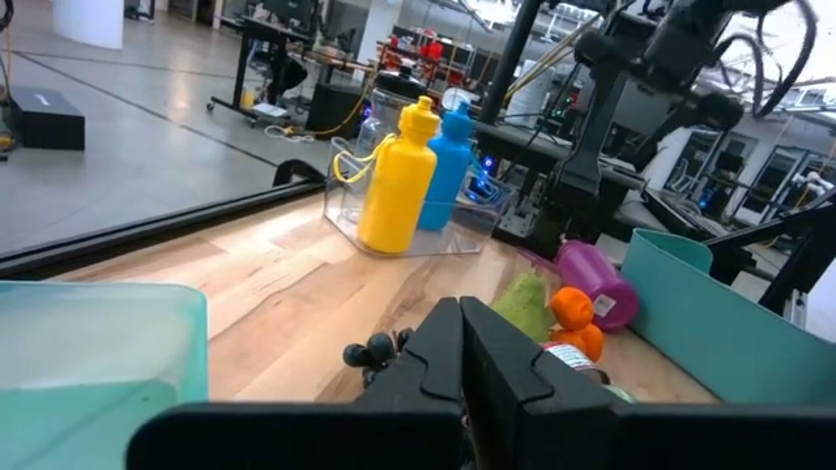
Q1. How far from the camera would you say the yellow bottle at x=405, y=167 is, in centimeters?
A1. 48.2

Q2. Where does the yellow bottle at x=405, y=167 sit laterally compared with the fingertips, in centimeters? Use signs: + is right.
A2. -3.0

